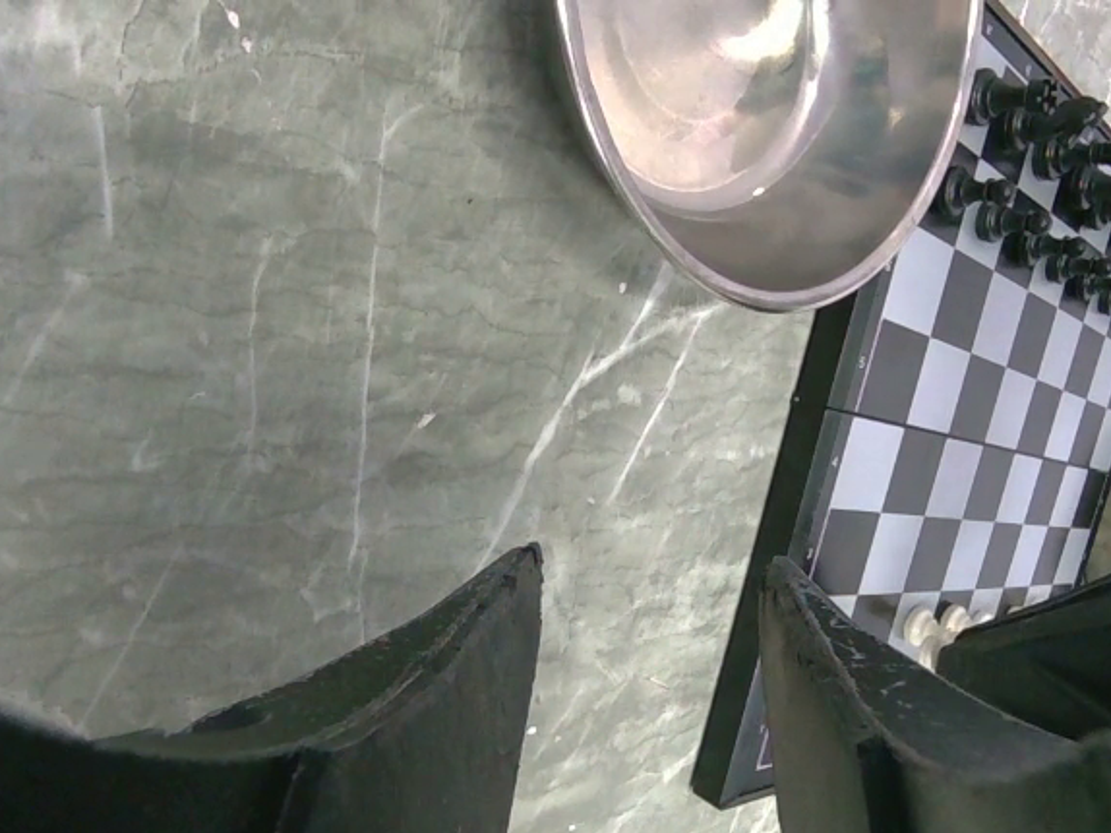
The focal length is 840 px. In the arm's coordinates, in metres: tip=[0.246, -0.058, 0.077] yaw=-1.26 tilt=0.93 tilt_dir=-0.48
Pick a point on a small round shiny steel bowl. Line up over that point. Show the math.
Small round shiny steel bowl: pixel (767, 107)
Spot straight below the gripper: (454, 479)
Error right in the picture ≈ 0.098 m
Error up in the picture ≈ 0.090 m
Picture right, in the arm's axes = (cos(yaw), sin(yaw)) = (cos(-1.26), sin(-1.26)) = (0.306, -0.952)
Picture up, in the arm's axes = (-sin(yaw), cos(yaw)) = (0.952, 0.306)
Move = error right · picture right + error up · picture up = 0.098 · (0.306, -0.952) + 0.090 · (0.952, 0.306) = (0.116, -0.066) m
New position = tip + move = (0.246, -0.058) + (0.116, -0.066) = (0.362, -0.124) m
Distance to move = √(0.116² + (-0.066)²) = 0.133 m
Lined up before the move (within 0.02 m)? 0.133 ≥ 0.02, so no
